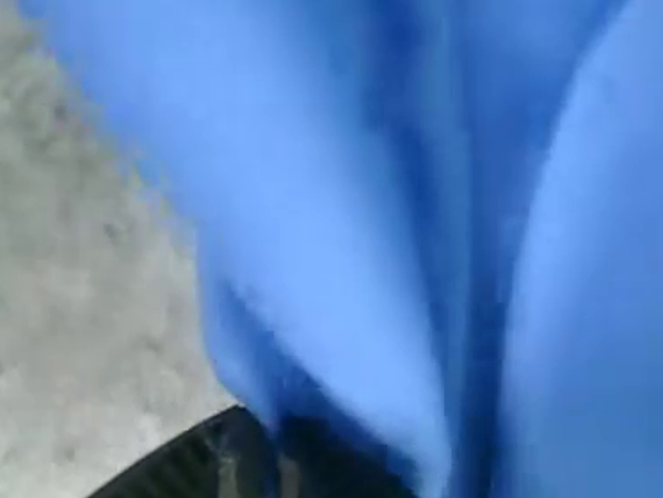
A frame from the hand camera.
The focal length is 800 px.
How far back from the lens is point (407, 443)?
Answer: From the viewpoint of this photo, point (407, 443) is 12.3 centimeters away.
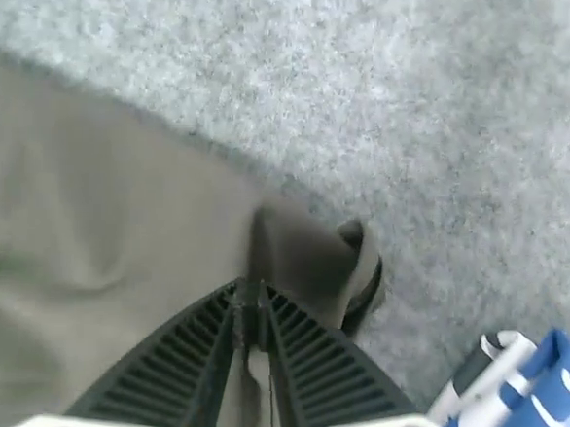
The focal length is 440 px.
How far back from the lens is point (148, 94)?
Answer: From the viewpoint of this photo, point (148, 94) is 15.4 centimeters away.
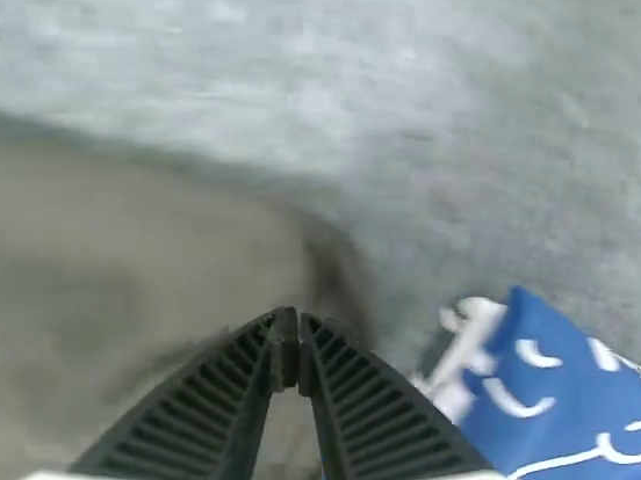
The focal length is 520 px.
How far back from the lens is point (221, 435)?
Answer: From the viewpoint of this photo, point (221, 435) is 8.9 centimeters away.
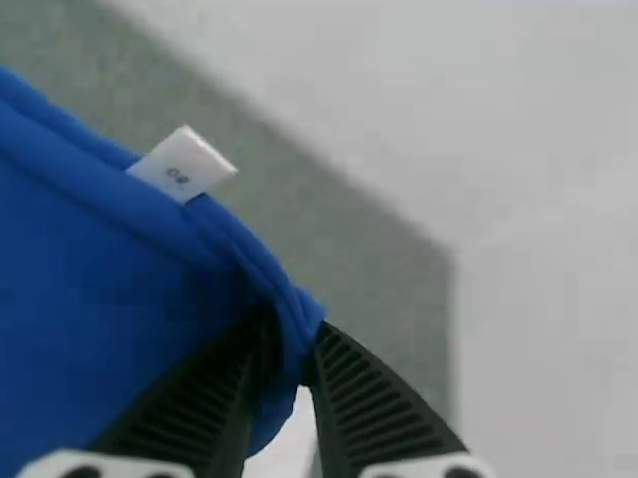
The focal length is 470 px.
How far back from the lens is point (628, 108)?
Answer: From the viewpoint of this photo, point (628, 108) is 52.9 centimeters away.
